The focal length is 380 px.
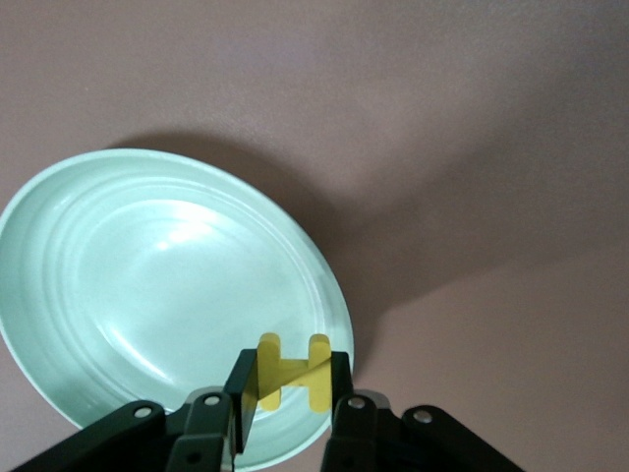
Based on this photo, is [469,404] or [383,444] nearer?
[383,444]

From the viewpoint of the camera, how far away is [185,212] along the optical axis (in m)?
0.197

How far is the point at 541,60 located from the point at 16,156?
26.1cm

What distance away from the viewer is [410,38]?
0.160 meters

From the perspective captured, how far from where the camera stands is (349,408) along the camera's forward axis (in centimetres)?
11.5

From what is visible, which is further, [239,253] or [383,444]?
[239,253]

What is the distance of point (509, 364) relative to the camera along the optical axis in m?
0.211

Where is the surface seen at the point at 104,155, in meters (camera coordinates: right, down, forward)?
(-0.093, -0.037, 0.165)

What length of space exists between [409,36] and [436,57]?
0.015 metres

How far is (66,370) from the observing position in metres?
0.236

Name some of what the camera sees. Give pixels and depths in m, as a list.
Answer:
- pale green plate (117,295): 0.223 m

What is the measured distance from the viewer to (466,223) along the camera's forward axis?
0.609 feet

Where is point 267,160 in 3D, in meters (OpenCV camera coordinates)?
(-0.024, -0.039, 0.186)

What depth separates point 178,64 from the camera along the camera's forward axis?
176 millimetres

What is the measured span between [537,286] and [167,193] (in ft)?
0.634

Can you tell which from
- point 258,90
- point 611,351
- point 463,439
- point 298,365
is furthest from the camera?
point 611,351

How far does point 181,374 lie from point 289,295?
9.5 centimetres

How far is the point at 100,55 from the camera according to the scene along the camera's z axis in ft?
0.585
